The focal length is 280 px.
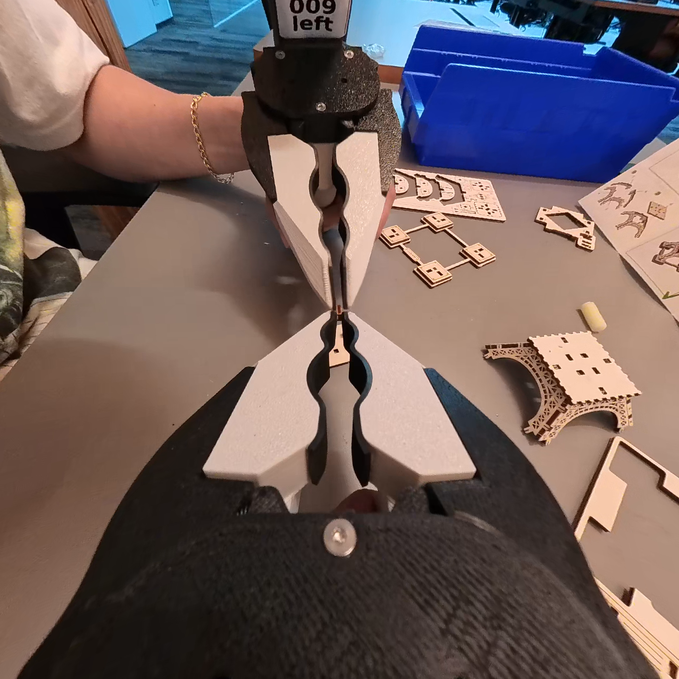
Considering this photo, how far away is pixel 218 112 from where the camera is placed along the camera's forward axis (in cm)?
25.4

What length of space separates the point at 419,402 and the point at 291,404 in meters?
0.037

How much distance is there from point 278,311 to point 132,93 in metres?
0.260

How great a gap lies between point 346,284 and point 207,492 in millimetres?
115

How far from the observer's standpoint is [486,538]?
0.050 metres

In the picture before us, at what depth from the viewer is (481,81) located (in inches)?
11.75

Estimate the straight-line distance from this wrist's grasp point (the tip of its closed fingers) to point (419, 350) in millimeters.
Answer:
85

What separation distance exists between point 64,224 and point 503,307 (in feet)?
1.894

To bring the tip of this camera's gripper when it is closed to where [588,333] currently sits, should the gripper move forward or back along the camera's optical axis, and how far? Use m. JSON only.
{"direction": "forward", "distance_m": 0.038}

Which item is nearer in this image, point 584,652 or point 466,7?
point 584,652

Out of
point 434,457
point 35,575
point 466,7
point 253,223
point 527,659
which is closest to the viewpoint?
point 527,659

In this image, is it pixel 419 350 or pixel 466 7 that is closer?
pixel 419 350

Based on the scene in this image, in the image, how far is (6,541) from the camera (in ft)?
0.427

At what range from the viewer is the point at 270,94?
0.160 metres

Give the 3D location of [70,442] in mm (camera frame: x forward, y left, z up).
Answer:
(156, 147, -56)

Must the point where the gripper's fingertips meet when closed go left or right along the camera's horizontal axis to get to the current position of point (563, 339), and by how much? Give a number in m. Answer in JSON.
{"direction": "right", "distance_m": 0.146}

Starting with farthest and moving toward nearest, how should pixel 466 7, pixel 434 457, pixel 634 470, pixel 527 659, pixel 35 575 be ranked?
1. pixel 466 7
2. pixel 634 470
3. pixel 35 575
4. pixel 434 457
5. pixel 527 659

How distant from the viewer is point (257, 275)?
24.0cm

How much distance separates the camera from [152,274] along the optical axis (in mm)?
231

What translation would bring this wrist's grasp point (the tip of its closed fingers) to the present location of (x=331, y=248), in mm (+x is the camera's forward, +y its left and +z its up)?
(117, 8, 72)

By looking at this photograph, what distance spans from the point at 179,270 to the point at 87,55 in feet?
0.761

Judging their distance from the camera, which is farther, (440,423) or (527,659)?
(440,423)

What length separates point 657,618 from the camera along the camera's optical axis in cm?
12.8

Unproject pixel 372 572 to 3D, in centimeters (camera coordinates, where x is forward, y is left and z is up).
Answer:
(4.5, -0.5, -3.7)

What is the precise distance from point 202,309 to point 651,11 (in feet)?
11.586

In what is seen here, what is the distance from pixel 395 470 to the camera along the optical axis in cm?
6.7

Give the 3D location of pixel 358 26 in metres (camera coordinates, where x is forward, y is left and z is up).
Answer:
(0.775, -0.051, 0.852)
